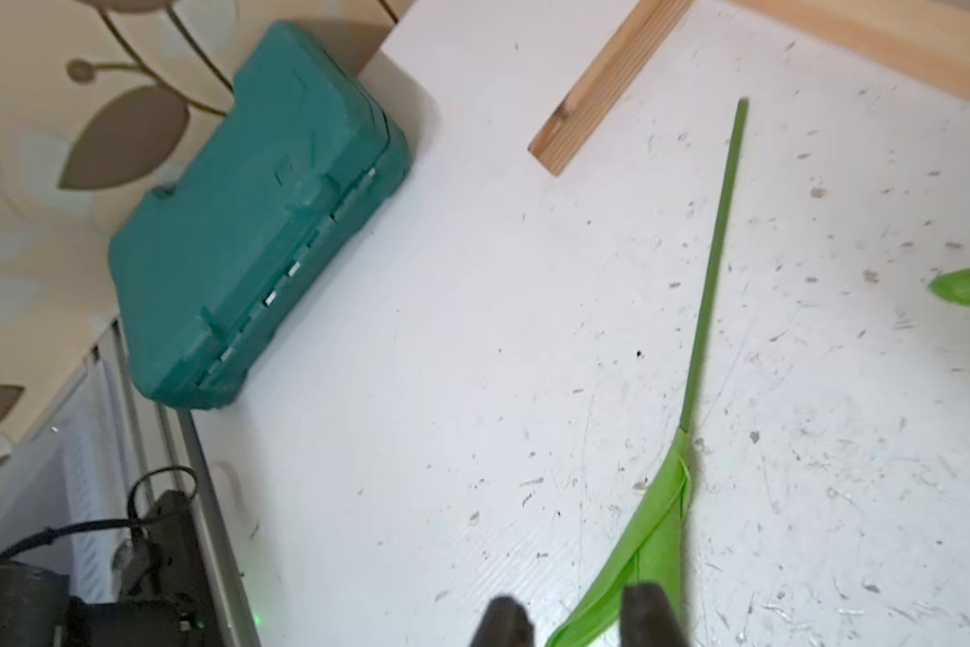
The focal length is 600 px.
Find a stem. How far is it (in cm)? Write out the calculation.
Pixel: (714, 258)
Edges: (684, 432), (743, 98)
Span in pixels = sqrt((743 - 684)^2 + (432 - 98)^2) = 339 px
Physical span: about 16.3 cm
Distance from the camera = focal length * physical span / span in pixels = 600 * 16.3 / 339 = 28.8 cm
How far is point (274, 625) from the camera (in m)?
0.35
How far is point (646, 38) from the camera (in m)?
0.35
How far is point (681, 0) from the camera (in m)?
0.35
